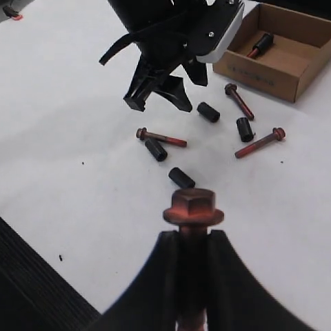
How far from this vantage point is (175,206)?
0.108 m

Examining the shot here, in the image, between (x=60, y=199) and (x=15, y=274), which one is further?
(x=60, y=199)

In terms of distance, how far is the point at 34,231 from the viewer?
0.433 meters

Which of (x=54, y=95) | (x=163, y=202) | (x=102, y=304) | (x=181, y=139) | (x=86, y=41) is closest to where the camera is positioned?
(x=102, y=304)

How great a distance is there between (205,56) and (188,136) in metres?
0.168

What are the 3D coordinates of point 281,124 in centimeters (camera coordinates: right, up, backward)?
(16.4, 5.7, -46.4)

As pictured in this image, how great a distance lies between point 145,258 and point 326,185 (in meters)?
0.233

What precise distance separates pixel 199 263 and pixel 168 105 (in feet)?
1.462

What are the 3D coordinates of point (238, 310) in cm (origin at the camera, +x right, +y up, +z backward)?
(1.4, -2.8, -6.7)

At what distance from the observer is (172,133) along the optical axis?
1.600ft

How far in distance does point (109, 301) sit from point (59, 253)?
87mm

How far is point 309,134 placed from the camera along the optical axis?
0.446 metres

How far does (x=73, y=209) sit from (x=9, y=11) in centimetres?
54.1

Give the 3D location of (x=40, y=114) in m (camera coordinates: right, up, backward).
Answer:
(-0.200, 0.083, -0.554)

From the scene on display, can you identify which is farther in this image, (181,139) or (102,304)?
(181,139)

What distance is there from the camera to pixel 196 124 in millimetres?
491

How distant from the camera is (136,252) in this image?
1.296 feet

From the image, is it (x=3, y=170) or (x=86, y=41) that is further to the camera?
(x=86, y=41)

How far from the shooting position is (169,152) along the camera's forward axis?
47.0 cm

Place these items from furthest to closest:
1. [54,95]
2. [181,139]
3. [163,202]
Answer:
[54,95]
[181,139]
[163,202]

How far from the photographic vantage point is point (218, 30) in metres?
0.323

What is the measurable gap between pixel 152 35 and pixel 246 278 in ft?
0.943

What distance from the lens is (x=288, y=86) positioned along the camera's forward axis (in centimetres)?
46.5
